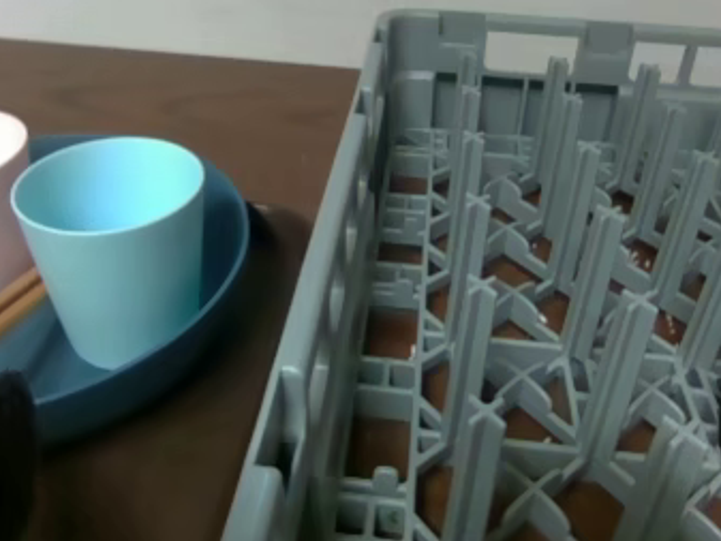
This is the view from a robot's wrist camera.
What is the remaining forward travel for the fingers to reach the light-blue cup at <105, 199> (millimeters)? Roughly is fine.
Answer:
208
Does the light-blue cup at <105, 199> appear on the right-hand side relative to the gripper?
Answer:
No.
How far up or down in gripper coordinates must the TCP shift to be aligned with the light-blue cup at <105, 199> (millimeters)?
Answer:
down: 70
